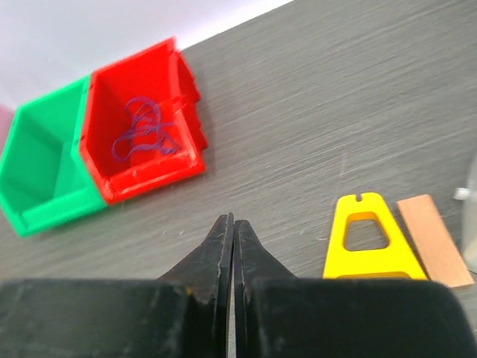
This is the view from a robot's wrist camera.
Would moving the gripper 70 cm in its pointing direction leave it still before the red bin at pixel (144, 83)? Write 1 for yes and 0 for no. 0
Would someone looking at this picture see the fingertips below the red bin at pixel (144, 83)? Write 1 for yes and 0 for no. 1
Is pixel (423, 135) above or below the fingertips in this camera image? Above
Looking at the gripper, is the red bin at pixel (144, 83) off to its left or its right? Left
